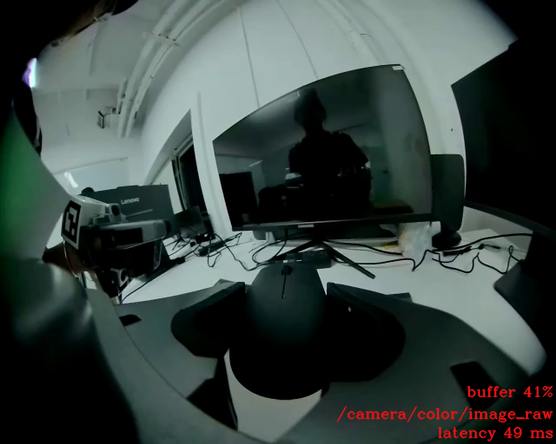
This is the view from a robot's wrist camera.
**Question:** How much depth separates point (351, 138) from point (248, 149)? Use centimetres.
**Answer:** 12.9

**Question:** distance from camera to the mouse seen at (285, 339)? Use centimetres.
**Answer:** 7.0

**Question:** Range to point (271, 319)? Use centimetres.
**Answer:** 7.9

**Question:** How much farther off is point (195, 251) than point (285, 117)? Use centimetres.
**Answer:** 34.4

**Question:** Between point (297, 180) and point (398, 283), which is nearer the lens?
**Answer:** point (398, 283)

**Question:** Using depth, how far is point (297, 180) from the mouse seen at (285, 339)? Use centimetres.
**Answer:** 31.2

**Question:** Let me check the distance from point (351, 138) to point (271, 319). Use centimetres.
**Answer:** 32.8

